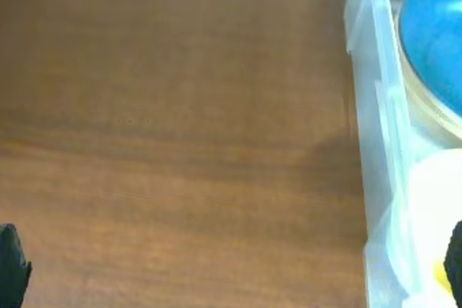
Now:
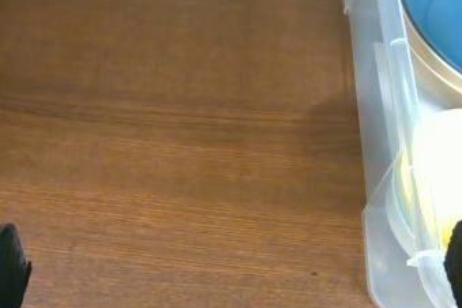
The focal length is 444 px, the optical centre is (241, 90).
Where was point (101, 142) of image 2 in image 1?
[114, 177]
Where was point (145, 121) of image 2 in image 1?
[155, 157]
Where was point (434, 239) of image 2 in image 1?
[430, 280]
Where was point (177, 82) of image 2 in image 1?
[187, 119]
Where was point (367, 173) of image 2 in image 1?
[368, 211]
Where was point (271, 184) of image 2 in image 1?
[276, 220]
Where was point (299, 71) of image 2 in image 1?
[303, 109]
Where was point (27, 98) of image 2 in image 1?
[44, 134]
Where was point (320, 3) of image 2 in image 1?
[324, 42]
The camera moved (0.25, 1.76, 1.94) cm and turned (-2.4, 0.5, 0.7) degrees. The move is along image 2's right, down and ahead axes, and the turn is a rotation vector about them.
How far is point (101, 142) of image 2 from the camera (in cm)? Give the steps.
In image 1: (114, 177)
Lens distortion: small
Corrected for the turn = (114, 177) rotated by (2.4, -0.5, -0.7) degrees = (112, 160)
Shift in y = 160 - 142 = 18 px
Pixels from centre = 160 - 90 = 70 px
Depth = (focal length * move down - pixels from centre * move ahead) / shift = (444 * 1.76 - 70 * 1.94) / 18 = (781.44 - 135.8) / 18 = 645.64 / 18 = 35.9 cm
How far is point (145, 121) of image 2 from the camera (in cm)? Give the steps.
In image 1: (155, 157)
Lens distortion: small
Corrected for the turn = (155, 157) rotated by (2.4, -0.5, -0.7) degrees = (152, 139)
Shift in y = 139 - 121 = 18 px
Pixels from centre = 139 - 90 = 49 px
Depth = (focal length * move down - pixels from centre * move ahead) / shift = (444 * 1.76 - 49 * 1.94) / 18 = (781.44 - 95.06) / 18 = 686.38 / 18 = 38.1 cm
